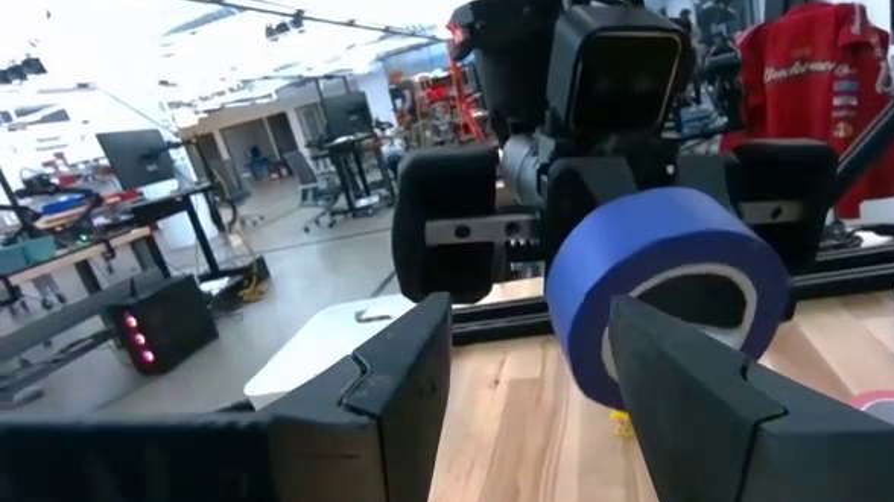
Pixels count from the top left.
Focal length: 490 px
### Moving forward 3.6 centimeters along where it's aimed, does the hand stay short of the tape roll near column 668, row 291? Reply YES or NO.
NO

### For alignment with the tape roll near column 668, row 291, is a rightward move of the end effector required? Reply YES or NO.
YES

